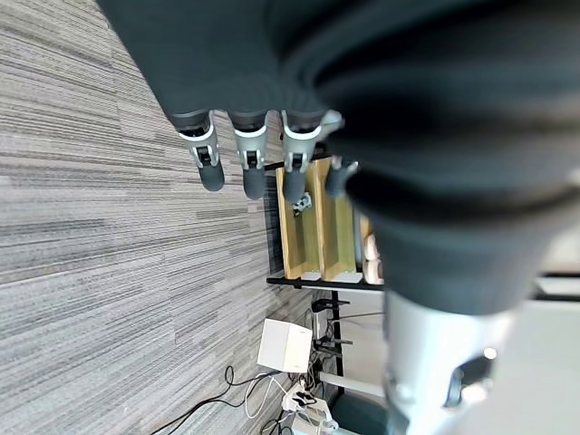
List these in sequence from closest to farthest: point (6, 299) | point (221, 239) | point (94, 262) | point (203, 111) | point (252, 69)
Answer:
point (252, 69) < point (203, 111) < point (6, 299) < point (94, 262) < point (221, 239)

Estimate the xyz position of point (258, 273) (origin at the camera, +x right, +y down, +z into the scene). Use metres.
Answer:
(-0.178, 0.178, 1.312)

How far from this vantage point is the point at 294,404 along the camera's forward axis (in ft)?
4.881

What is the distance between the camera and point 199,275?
0.985 m

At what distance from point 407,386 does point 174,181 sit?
934 millimetres

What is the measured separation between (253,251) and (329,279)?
374 mm

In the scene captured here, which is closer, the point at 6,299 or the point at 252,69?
the point at 252,69

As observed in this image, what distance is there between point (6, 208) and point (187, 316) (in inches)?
21.52

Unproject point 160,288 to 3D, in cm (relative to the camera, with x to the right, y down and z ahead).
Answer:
(-40.6, 16.0, 84.5)

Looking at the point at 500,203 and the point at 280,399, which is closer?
the point at 500,203

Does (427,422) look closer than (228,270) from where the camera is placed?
Yes

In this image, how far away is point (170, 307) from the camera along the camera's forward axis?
87.8 cm

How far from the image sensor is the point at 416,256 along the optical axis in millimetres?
63

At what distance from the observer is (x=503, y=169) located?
4.8 cm

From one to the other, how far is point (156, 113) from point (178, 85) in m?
0.901

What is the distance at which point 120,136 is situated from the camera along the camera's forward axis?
737 millimetres

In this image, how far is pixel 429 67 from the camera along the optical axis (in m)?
0.046

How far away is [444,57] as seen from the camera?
0.145ft

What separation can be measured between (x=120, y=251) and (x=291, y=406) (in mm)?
1206

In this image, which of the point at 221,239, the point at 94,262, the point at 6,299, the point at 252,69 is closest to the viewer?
the point at 252,69

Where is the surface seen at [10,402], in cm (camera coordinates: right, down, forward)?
(-55.7, 32.6, 53.3)

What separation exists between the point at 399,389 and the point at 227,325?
111.0 cm

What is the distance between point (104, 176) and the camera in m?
0.702
